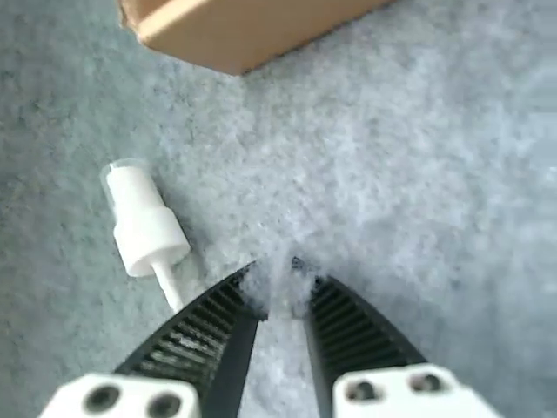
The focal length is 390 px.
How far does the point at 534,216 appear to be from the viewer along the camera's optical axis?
91 millimetres

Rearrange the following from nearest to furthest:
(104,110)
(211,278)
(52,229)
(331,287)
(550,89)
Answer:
(550,89), (331,287), (211,278), (104,110), (52,229)

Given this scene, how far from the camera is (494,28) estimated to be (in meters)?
0.095

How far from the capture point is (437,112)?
10.2 cm

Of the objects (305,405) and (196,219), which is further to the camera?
(196,219)

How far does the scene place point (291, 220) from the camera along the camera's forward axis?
12.6cm

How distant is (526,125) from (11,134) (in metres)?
0.240

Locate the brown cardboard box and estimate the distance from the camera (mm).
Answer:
[236,30], 103 mm

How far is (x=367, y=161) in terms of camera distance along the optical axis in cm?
11.2

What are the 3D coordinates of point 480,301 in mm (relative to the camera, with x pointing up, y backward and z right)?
(-23, -98, 50)

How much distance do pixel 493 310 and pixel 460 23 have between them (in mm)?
72

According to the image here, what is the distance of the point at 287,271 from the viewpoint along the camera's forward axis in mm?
120

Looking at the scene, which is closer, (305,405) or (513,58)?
(513,58)

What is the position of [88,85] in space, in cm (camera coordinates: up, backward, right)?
(5.6, -18.1, -8.7)

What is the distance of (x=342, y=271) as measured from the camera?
0.117 meters

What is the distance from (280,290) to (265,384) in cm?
3.7

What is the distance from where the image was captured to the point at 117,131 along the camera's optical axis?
0.170 m

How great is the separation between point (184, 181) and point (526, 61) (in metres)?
0.113
